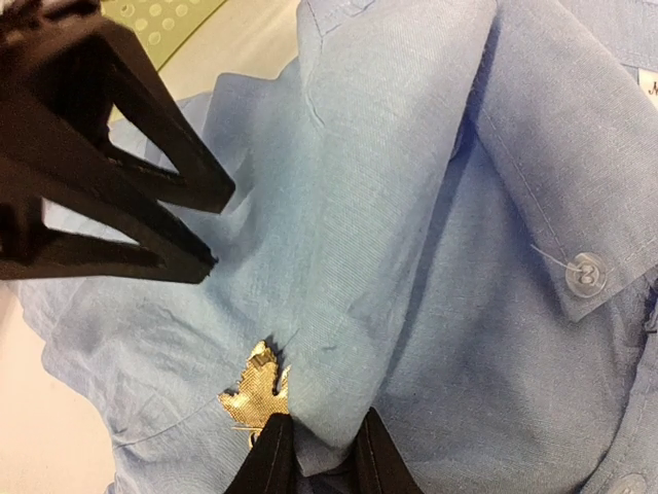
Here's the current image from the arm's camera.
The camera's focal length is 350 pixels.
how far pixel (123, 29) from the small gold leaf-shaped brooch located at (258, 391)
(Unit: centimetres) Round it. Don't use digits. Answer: thirteen centimetres
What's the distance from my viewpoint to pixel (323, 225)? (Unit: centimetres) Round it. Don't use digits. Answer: nine centimetres
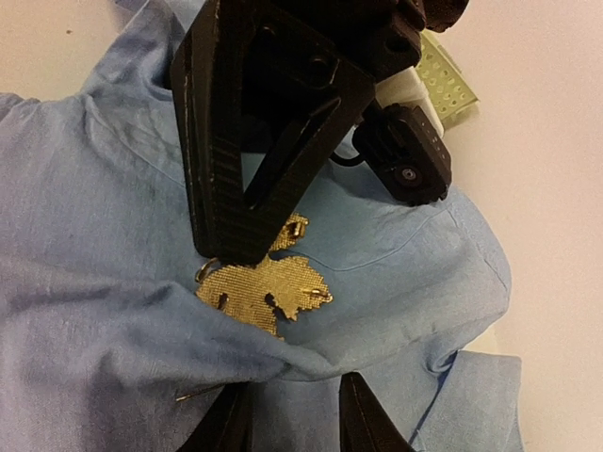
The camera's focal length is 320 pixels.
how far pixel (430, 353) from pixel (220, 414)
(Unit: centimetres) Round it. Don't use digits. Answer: thirteen centimetres
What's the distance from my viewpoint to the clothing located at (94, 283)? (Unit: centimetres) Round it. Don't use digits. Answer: eight centimetres
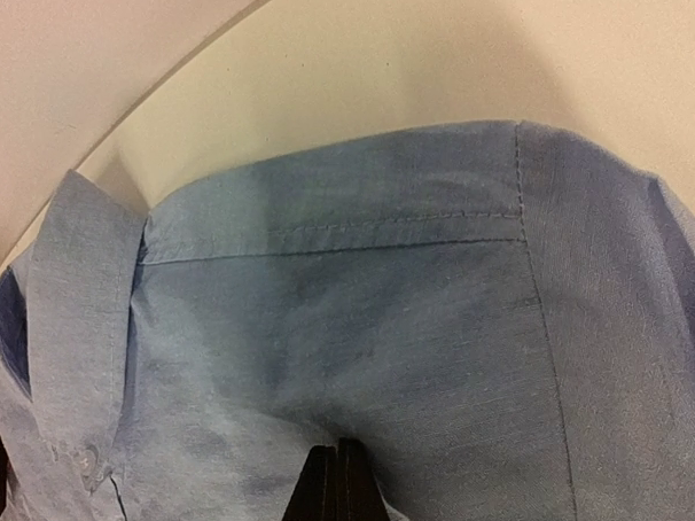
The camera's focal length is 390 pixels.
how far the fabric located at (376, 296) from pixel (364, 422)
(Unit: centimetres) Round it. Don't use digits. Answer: four centimetres
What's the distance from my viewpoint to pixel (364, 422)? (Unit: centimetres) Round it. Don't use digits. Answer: ten centimetres
